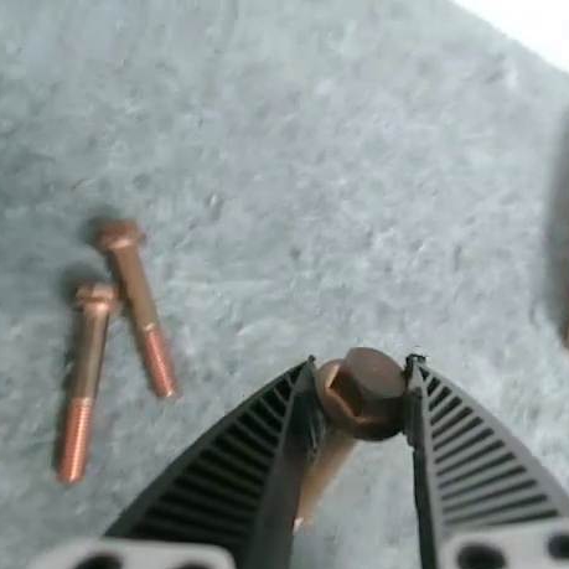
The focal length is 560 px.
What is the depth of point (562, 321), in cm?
35.0
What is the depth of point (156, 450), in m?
0.226
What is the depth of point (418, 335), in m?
0.299
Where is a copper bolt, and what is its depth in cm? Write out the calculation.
Pixel: (119, 234)
Opposite edges: (113, 219), (177, 386)
Size in pixels = sqrt((177 - 113)**2 + (386 - 219)**2) = 179 px
Actual size ~ 7.4 cm
Distance = focal length * actual size / size in pixels = 560 * 7.4 / 179 = 23.2 cm
